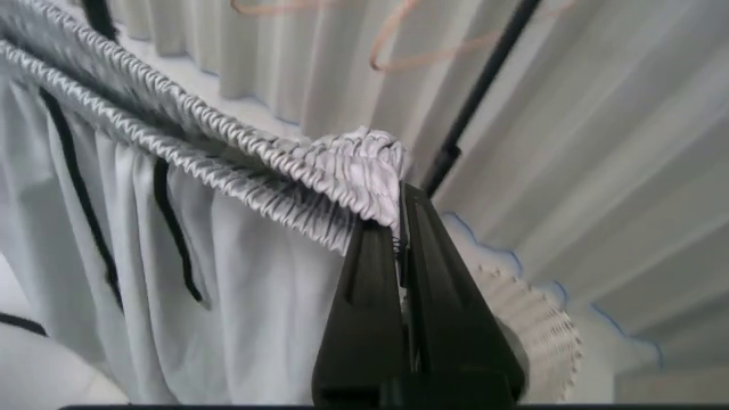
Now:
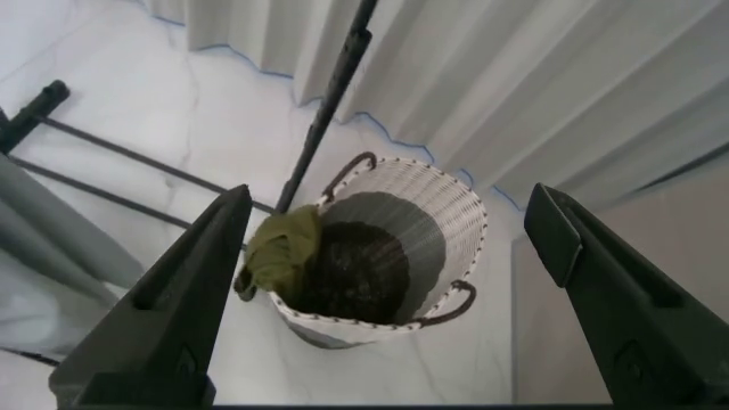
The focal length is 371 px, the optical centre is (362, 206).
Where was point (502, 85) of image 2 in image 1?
[603, 199]
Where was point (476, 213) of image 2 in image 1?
[568, 338]
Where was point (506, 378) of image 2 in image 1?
out of view
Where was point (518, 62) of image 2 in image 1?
[622, 176]
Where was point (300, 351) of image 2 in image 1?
out of view
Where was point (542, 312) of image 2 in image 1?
out of view
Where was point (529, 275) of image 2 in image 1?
out of view
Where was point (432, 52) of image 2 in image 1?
[525, 161]
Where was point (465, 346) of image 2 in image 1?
out of view
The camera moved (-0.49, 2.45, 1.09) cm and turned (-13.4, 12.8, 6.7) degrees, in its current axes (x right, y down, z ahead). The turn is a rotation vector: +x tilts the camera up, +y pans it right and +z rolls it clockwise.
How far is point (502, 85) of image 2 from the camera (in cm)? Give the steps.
In image 1: (603, 199)
Lens distortion: small
Without the rotation = (603, 199) rotated by (13.4, -12.8, -6.7) degrees = (498, 94)
Shift in y = 94 - 85 = 9 px, too small to triangulate
Estimated depth ≈ 113.8 cm
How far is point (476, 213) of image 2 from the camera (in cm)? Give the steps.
In image 1: (568, 338)
Lens distortion: small
Without the rotation = (568, 338) rotated by (13.4, -12.8, -6.7) degrees = (471, 222)
Shift in y = 222 - 213 = 9 px, too small to triangulate
Estimated depth ≈ 88.9 cm
